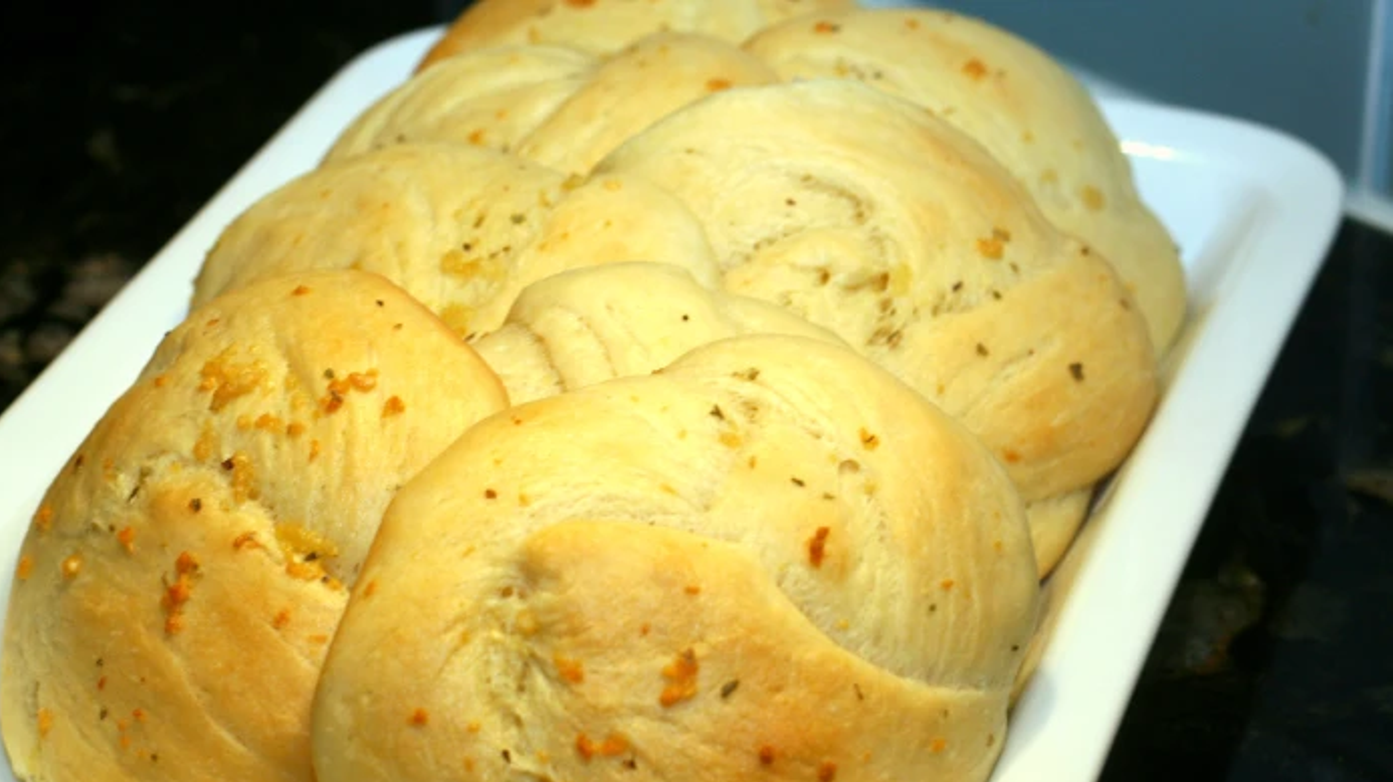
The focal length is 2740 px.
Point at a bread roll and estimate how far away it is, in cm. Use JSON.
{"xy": [688, 656], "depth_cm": 36.3}
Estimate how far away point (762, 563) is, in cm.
36.8
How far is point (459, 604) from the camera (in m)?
0.370
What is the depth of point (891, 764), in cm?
37.1
